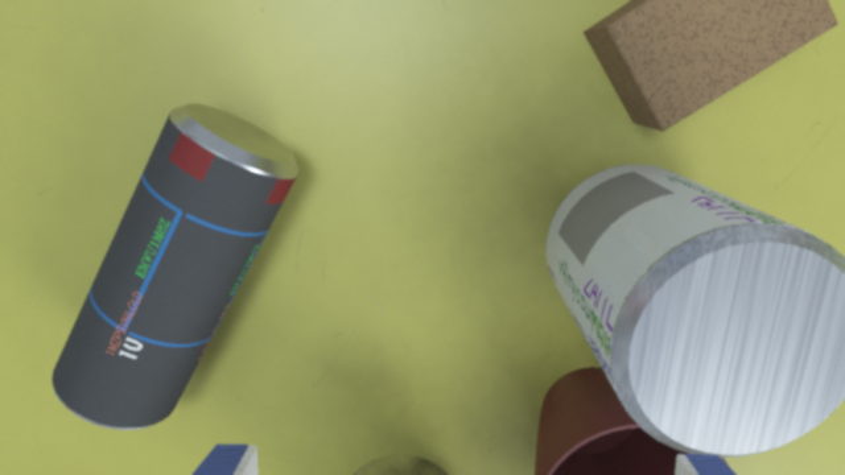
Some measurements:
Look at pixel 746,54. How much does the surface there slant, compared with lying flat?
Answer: 0°
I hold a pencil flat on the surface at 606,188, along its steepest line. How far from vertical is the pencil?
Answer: 0°
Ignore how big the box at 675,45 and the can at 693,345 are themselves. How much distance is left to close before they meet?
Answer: 1.7cm
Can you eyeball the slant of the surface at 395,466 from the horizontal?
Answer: 76°
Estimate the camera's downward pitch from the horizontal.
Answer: 74°
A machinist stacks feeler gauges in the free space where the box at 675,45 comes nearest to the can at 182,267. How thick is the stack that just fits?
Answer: 12.8cm
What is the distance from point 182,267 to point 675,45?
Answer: 19.8cm
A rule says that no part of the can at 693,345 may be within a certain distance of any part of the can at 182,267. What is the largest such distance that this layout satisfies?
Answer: 11.0cm
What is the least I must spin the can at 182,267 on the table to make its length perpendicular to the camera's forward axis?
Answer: 60°
